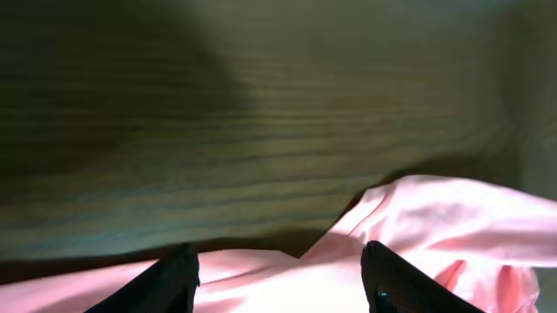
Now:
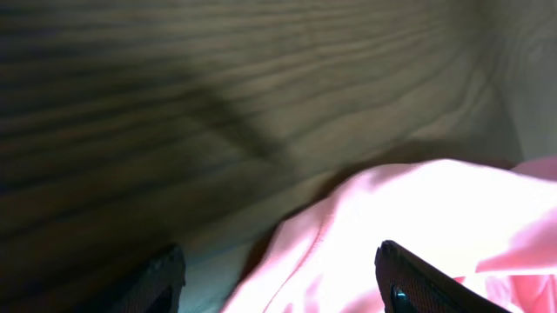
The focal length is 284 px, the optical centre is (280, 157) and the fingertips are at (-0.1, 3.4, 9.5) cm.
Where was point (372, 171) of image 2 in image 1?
[416, 176]
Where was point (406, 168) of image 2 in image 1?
[440, 178]
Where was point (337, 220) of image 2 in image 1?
[393, 198]
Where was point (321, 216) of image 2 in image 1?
[387, 192]
